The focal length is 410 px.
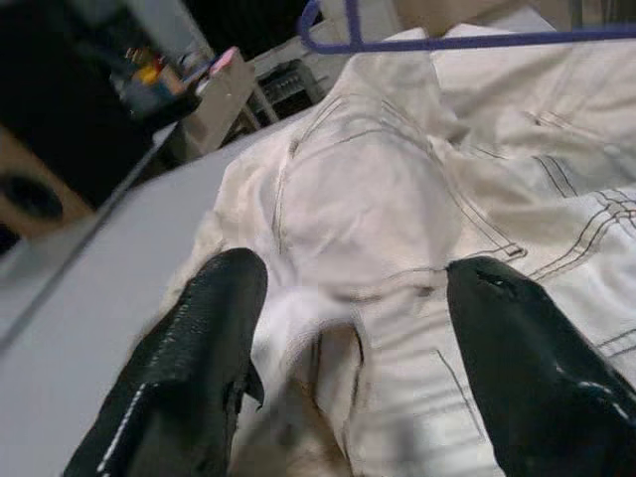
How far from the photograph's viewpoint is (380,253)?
0.257m

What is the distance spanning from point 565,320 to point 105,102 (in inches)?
37.18

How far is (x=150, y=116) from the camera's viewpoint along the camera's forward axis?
0.947 metres

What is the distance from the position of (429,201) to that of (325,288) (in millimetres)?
93

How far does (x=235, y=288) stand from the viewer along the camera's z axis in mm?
80

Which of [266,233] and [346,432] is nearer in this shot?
[346,432]

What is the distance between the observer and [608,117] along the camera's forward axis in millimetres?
267

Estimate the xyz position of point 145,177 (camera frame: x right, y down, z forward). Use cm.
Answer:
(-36.2, -13.5, 84.9)

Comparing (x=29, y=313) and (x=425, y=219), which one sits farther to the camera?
(x=29, y=313)

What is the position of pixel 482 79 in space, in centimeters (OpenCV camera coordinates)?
(15.9, -15.8, 39.2)

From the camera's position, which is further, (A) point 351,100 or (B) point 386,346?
(A) point 351,100

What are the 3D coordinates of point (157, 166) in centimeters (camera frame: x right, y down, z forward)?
(-35.7, -16.7, 89.9)

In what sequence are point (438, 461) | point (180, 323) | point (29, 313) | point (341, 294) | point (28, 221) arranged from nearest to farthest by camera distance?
point (180, 323) < point (438, 461) < point (341, 294) < point (29, 313) < point (28, 221)

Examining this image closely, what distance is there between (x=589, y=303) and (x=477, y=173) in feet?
0.411

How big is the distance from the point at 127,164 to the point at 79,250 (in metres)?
0.255

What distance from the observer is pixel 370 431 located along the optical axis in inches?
7.08

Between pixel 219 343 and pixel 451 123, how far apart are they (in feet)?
1.022

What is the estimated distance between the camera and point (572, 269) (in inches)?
7.69

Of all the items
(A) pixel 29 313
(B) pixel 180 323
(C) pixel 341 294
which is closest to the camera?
(B) pixel 180 323

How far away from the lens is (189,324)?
0.067m

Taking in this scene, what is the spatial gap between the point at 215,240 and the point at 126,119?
69.0 cm

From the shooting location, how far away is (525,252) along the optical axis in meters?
0.218

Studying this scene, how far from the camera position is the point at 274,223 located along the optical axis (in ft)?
0.933
